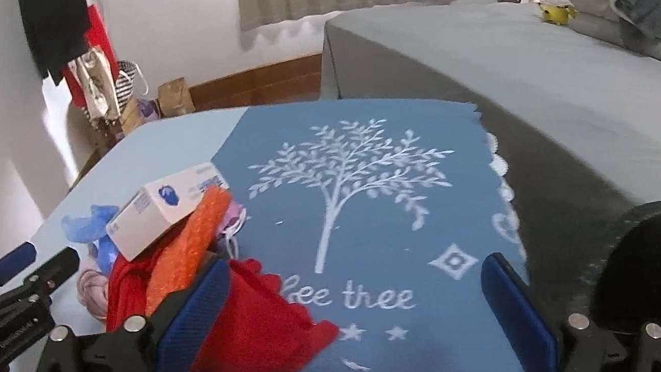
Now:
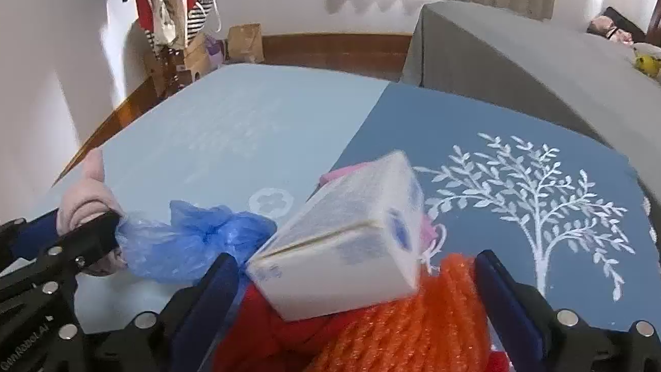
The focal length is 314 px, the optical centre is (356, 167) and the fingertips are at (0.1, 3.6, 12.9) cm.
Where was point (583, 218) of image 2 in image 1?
[394, 169]
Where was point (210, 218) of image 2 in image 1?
[110, 210]
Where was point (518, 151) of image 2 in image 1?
[342, 131]
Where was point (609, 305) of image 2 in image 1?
[406, 234]
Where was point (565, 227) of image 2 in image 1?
[368, 180]
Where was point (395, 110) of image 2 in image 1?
[249, 129]
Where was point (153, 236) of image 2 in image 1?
[80, 223]
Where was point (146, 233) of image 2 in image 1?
[76, 222]
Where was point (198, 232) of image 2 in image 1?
[104, 218]
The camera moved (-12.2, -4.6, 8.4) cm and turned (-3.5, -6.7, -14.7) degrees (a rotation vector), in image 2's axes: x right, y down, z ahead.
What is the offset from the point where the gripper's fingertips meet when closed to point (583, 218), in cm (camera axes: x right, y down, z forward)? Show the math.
Match in image 1: (394, 169)
Lens distortion: too large to triangulate
Depth ≈ 21.3 cm
Right of the camera ≈ 19.3 cm
Down from the camera ≈ 4.3 cm
Offset = (right, down, depth) - fingertips = (19.3, 4.3, 21.3) - (0.1, 3.6, 12.9) = (19.2, 0.7, 8.4) cm
Would closing now pinch that exact spot? no
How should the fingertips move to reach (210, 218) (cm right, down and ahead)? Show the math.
Match in image 1: (110, 210)
Lens distortion: too large to triangulate
Depth ≈ 13.0 cm
Right of the camera ≈ -6.6 cm
Down from the camera ≈ 2.3 cm
Offset = (right, down, depth) - fingertips = (-6.6, 2.3, 13.0) - (0.1, 3.6, 12.9) = (-6.7, -1.3, 0.1) cm
Would closing now pinch that exact spot? no
